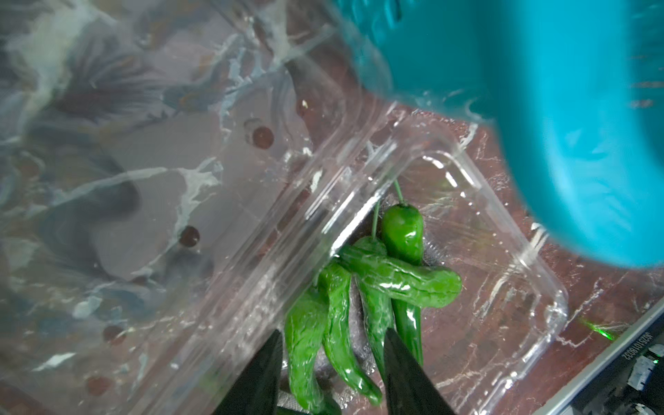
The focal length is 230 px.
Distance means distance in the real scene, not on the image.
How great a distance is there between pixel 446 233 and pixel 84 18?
0.663 feet

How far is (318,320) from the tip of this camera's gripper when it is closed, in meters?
0.020

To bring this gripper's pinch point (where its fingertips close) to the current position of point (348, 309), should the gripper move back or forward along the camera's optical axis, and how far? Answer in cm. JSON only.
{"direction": "forward", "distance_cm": 3.6}

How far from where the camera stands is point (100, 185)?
0.321 feet

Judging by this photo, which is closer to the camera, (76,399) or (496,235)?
(76,399)

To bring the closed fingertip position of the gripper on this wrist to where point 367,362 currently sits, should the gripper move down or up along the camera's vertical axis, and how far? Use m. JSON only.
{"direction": "down", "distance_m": 0.048}

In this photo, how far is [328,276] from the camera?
0.123m

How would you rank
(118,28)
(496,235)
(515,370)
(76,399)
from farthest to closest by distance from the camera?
1. (515,370)
2. (496,235)
3. (76,399)
4. (118,28)

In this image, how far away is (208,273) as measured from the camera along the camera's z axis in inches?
4.64

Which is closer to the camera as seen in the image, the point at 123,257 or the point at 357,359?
the point at 123,257

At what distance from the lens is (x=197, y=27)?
9.7 cm

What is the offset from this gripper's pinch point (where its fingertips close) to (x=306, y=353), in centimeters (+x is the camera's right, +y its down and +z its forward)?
(-1.2, 1.7, 1.9)

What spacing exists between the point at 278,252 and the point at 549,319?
258 millimetres

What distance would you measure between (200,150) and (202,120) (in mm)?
12

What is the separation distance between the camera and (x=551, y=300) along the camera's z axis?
20.9 cm

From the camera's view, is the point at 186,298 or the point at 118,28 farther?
the point at 186,298

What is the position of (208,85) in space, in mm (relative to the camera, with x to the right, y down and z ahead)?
(-54, -50, 102)

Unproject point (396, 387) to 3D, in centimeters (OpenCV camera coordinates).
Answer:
(2.1, 5.5, 7.6)

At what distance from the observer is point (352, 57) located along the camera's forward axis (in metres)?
0.117

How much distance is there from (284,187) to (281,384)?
0.371 feet

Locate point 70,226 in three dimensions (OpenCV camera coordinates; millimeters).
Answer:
(-110, 8, 98)

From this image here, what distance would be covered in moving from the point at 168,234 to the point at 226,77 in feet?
0.237

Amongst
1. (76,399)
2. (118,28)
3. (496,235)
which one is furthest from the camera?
(496,235)

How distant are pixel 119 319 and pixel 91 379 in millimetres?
32

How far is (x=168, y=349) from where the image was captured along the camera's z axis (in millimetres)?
120

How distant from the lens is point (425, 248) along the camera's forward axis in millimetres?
155

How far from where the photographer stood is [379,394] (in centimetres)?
15.1
